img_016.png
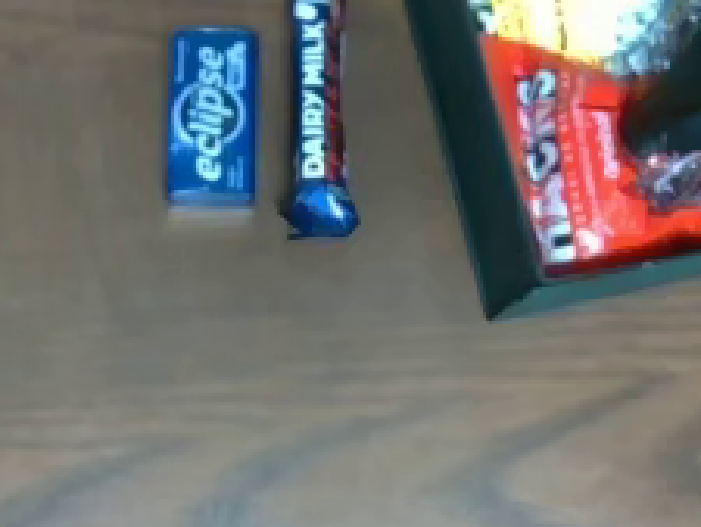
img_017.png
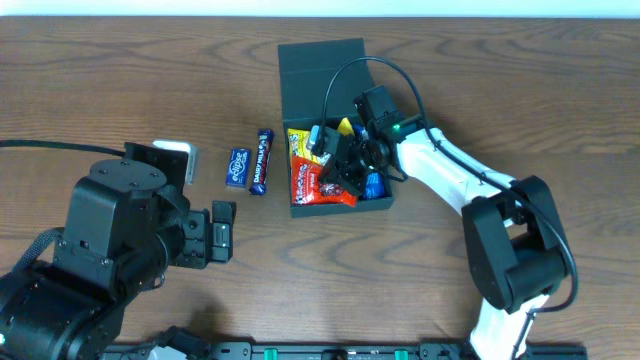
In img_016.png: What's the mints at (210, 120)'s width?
3.8 cm
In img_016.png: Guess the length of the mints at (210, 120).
8.1 cm
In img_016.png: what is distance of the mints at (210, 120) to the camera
44.6 cm
